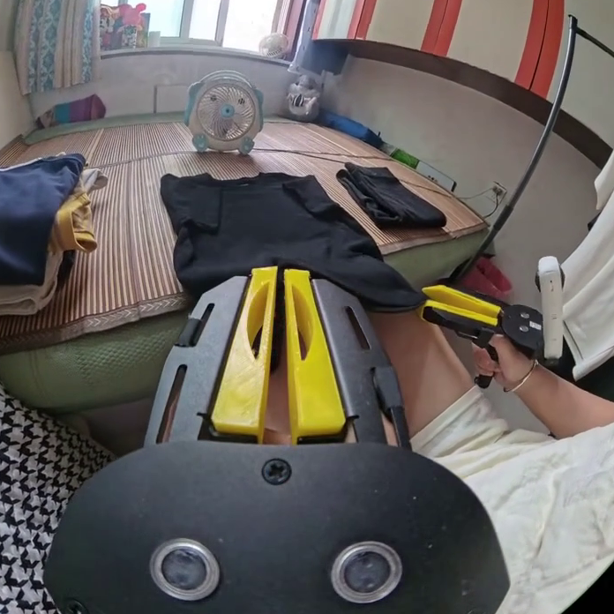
### From this vantage point, how far off is the spot at pixel column 406, row 106 in centimetres? Round it. Tell me briefly.
145 cm or so.

### Does the spot at pixel column 453, row 196 appear deeper in the image than the spot at pixel column 157, row 365?
yep

### farther from camera: the spot at pixel column 269, row 143 than the spot at pixel column 94, row 284?
yep

### Looking at this photo, is the spot at pixel column 332, row 101 or the spot at pixel column 192, row 246 farther from where the picture was taken? Tell me briefly.
The spot at pixel column 332, row 101 is further.

